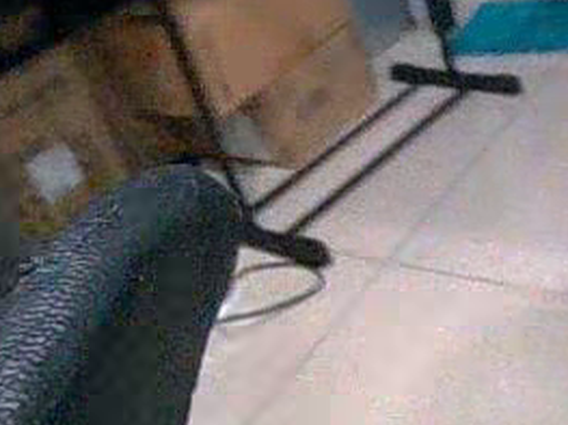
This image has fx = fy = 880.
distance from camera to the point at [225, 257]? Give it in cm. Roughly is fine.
10 centimetres
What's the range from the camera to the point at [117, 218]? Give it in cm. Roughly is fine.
9 centimetres
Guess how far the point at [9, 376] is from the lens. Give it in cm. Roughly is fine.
7 centimetres
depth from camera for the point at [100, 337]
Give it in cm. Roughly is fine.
7 centimetres
